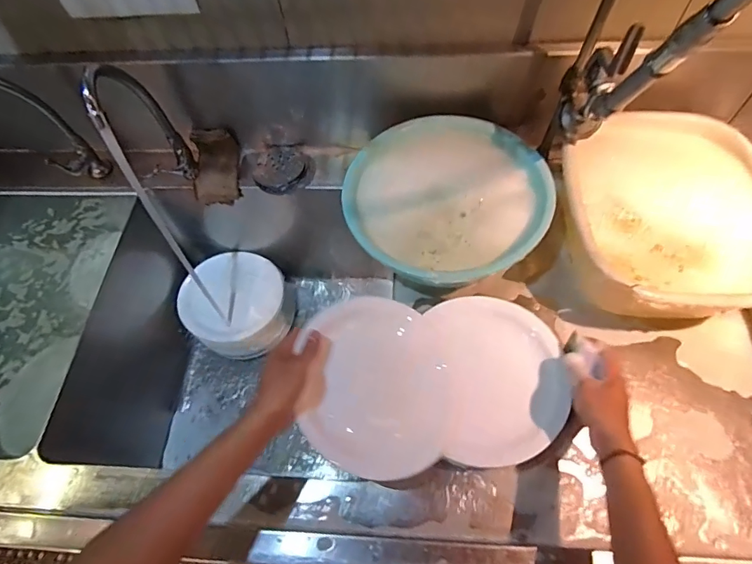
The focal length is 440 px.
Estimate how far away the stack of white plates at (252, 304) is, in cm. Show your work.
Edge pixels: (176, 305), (295, 305)
Actual size ≈ 28.4 cm
Size in the image = 295 - 176 = 119 px
Distance = focal length * actual size / size in the image = 440 * 28.4 / 119 = 105.0 cm
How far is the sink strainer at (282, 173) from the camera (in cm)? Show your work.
Edge pixels: (251, 172), (313, 172)
Actual size ≈ 12.5 cm
Size in the image = 313 - 251 = 62 px
Distance = focal length * actual size / size in the image = 440 * 12.5 / 62 = 88.7 cm
